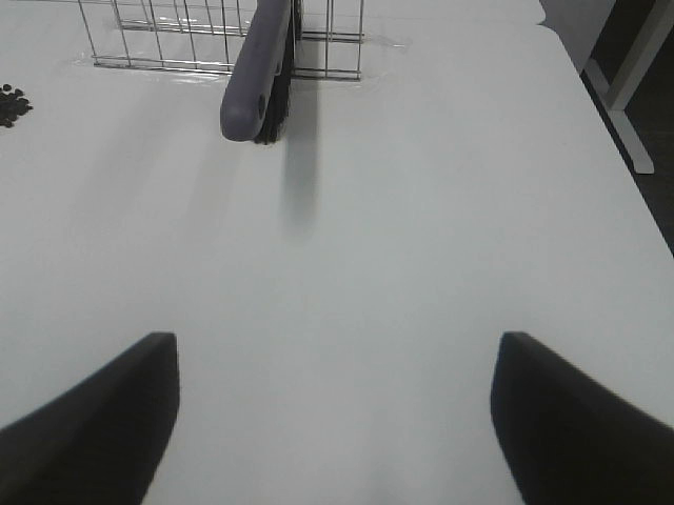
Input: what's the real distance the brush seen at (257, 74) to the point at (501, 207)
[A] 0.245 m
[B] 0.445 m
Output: A
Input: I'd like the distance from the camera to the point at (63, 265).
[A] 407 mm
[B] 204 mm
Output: A
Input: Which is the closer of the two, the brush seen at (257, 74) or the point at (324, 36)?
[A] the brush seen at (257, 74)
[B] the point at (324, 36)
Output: A
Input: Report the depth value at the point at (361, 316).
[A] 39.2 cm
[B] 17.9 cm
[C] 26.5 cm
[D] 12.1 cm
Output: A
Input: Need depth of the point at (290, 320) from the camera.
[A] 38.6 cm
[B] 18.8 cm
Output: A
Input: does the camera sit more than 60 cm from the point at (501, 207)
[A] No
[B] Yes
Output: A
